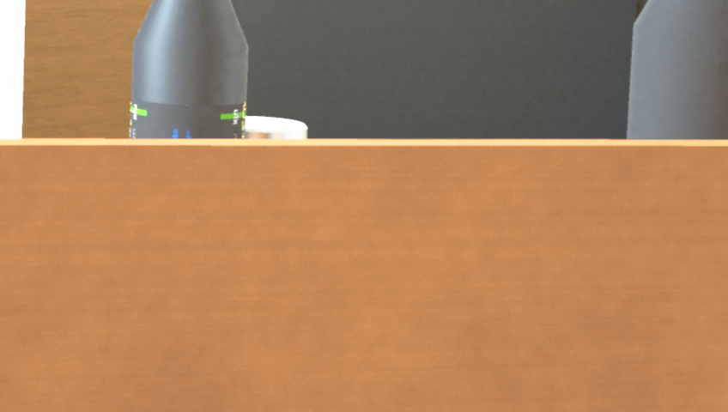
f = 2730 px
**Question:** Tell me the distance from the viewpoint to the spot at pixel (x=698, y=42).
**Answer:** approx. 1472 mm

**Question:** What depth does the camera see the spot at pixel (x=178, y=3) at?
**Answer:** approx. 1772 mm

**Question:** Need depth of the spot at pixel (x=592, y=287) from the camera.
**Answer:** approx. 1164 mm

